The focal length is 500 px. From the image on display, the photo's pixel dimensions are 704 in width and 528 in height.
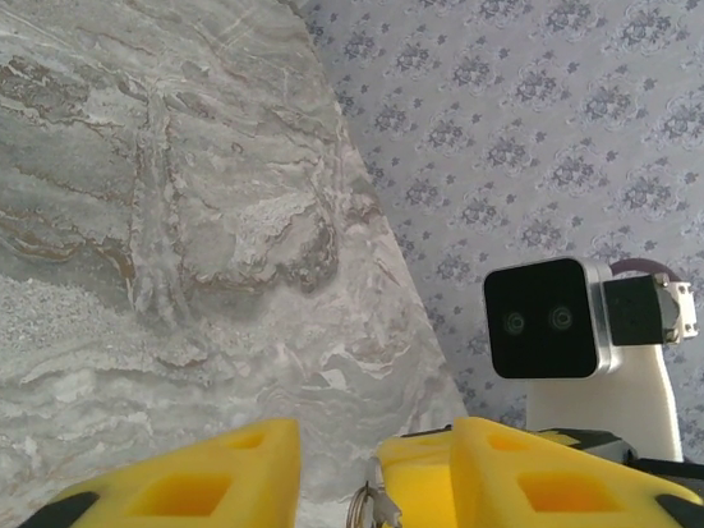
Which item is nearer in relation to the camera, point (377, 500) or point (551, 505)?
point (551, 505)

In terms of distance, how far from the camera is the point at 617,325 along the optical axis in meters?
0.164

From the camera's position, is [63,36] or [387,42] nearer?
[63,36]

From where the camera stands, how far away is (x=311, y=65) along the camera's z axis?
0.650m

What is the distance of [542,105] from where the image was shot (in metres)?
0.615

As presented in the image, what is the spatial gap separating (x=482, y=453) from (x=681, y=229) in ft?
2.010

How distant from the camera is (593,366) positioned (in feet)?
0.532

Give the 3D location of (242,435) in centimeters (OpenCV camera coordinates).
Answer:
(-1.8, 2.8, 8.4)

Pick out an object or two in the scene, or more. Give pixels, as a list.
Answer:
- small metal ring (358,524)

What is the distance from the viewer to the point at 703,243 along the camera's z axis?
55.5 centimetres

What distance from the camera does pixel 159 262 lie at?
14.26 inches

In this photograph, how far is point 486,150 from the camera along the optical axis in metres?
0.660

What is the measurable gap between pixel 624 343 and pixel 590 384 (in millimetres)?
20

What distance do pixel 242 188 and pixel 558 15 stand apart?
43.7cm

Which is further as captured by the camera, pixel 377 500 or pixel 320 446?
pixel 320 446

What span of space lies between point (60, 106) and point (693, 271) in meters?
0.646

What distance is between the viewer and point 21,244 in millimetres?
292

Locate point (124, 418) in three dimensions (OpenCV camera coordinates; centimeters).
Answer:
(-13.7, 9.3, 30.5)
